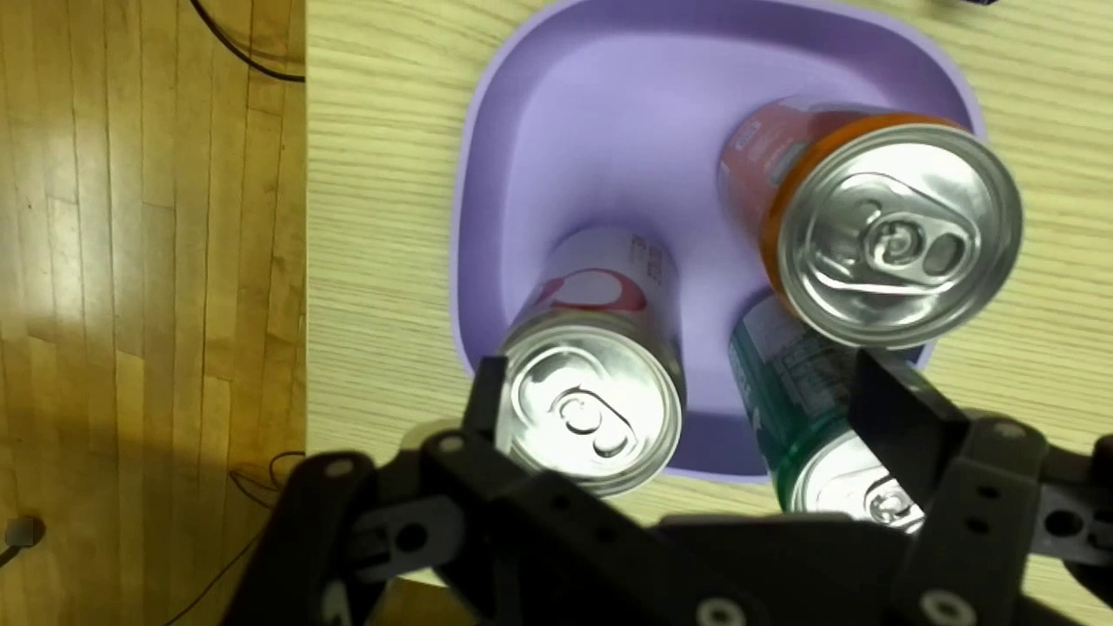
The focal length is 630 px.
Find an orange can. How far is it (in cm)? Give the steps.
Pixel: (871, 196)
Edges: (848, 344), (884, 108)
Apparent size = √((884 - 848)² + (344 - 108)²) = 239 px
Real size ≈ 5.6 cm
Distance = focal length × real size / apparent size = 630 × 5.6 / 239 = 14.8 cm
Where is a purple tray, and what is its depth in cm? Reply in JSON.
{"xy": [623, 81], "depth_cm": 24.0}
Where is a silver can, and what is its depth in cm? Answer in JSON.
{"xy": [628, 396], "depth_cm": 16.0}
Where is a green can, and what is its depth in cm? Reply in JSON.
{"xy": [794, 368], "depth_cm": 19.9}
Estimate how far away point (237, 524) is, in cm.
136.0
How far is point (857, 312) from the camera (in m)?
0.156
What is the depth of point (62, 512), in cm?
141.5
